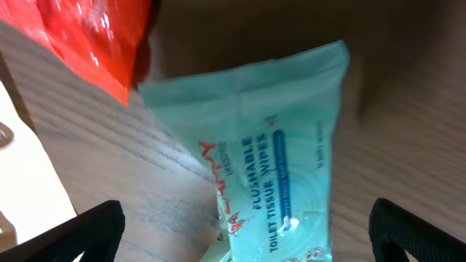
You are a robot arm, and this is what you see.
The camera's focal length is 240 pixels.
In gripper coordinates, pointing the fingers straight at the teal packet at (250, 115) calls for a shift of 7 millimetres to the right and 38 millimetres up.
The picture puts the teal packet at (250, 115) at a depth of 91 millimetres.
